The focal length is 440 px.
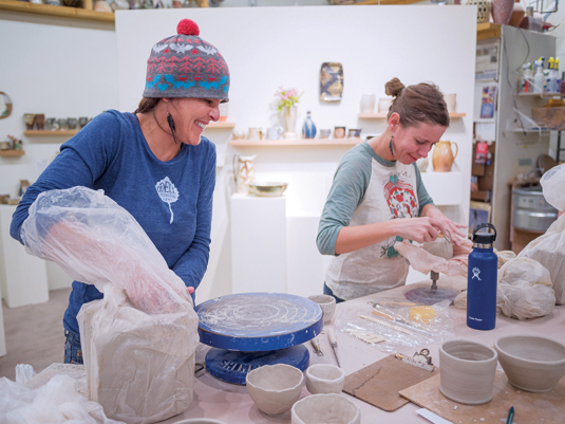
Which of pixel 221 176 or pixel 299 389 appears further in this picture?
pixel 221 176

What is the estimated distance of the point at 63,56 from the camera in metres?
4.64

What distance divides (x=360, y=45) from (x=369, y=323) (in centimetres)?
318

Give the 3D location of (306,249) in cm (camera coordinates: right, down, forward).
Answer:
(21, 32, 378)

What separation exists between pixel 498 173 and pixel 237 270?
3086 mm

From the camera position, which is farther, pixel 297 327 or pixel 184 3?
pixel 184 3

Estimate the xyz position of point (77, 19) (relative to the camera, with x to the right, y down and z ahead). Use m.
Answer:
(-2.20, -2.07, 4.70)

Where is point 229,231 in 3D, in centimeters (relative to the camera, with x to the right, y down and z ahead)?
(-49, 18, 410)

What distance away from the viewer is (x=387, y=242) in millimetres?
1719

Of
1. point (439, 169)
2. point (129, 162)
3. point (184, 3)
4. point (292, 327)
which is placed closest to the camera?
point (292, 327)

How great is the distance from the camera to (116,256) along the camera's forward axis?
32.7 inches

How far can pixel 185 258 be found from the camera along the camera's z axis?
134 cm

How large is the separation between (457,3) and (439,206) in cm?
210

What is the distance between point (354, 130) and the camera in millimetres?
3879

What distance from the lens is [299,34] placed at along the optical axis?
12.8 feet

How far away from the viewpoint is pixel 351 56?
3.93m

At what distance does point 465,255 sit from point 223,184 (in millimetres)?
2689

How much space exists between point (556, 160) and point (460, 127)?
81.2 inches

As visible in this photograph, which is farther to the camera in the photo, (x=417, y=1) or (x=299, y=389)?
(x=417, y=1)

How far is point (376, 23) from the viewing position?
12.7ft

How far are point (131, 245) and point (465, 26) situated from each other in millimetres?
3963

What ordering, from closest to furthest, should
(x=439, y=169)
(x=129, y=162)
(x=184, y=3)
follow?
(x=129, y=162) → (x=439, y=169) → (x=184, y=3)

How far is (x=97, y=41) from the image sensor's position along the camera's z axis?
4.76 meters
